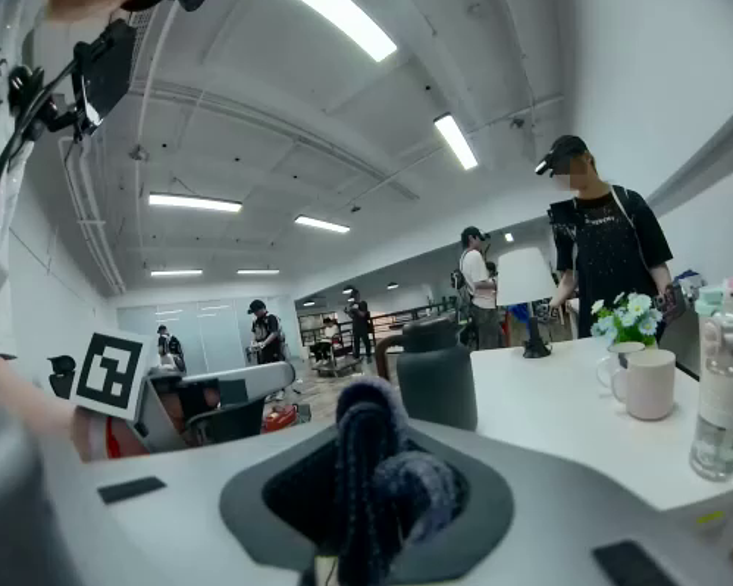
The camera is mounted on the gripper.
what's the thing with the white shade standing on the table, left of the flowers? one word Lamp
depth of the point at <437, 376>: 33 cm.
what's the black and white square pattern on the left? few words A fiducial marker tag
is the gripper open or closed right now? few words Closed on something fuzzy
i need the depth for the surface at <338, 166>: 366 cm.
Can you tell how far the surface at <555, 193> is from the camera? 314 cm.
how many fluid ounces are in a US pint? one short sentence A US pint is 16 fluid ounces.
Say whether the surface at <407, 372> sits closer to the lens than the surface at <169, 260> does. Yes.
